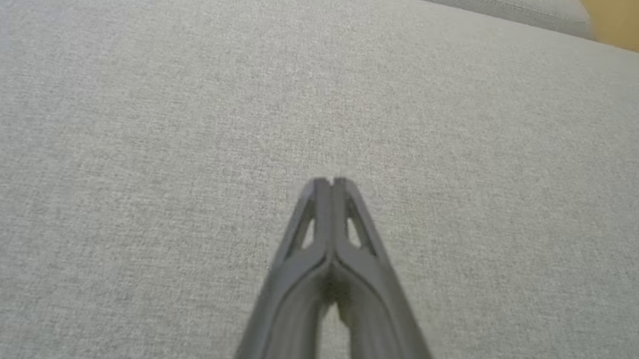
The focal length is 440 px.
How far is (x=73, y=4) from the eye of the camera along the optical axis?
29.8 centimetres

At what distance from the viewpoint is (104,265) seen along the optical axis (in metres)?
0.18

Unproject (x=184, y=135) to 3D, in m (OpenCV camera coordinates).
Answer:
(-0.071, -0.023, 0.229)

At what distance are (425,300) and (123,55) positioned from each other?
0.734 ft

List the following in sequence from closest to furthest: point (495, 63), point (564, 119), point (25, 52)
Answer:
point (25, 52), point (564, 119), point (495, 63)

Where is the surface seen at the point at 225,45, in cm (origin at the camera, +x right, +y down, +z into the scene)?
(-6.4, -9.1, 29.2)

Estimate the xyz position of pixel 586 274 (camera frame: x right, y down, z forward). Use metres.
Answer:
(0.140, 0.050, 0.225)

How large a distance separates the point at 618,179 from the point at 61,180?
1.064 ft

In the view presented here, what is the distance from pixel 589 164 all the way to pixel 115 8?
34.4 cm

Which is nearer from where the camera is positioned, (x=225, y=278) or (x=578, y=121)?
(x=225, y=278)

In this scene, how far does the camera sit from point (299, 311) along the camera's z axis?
7.1 cm

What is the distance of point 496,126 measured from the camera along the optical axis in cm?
28.9

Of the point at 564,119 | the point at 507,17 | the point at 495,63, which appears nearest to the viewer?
the point at 564,119

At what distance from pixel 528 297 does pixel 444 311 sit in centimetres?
4.6

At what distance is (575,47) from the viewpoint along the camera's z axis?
436 millimetres

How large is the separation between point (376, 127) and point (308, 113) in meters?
0.04

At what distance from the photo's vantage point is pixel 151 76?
0.840 ft

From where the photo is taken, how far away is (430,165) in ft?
0.82

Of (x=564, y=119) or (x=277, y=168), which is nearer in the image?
(x=277, y=168)

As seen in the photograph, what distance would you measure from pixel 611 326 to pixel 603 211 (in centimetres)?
7.5

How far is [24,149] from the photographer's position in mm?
206

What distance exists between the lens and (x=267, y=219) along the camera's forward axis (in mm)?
207

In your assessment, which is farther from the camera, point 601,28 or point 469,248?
point 601,28
